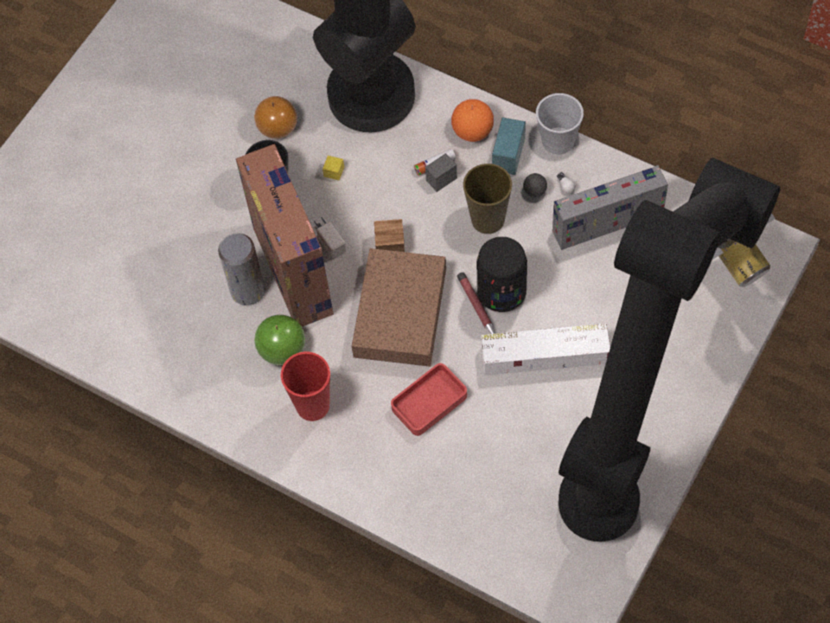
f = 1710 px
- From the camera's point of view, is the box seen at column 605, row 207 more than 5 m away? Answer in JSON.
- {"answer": false}
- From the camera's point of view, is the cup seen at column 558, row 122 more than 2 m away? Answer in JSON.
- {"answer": true}
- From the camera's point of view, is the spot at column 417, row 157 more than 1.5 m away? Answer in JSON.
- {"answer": true}
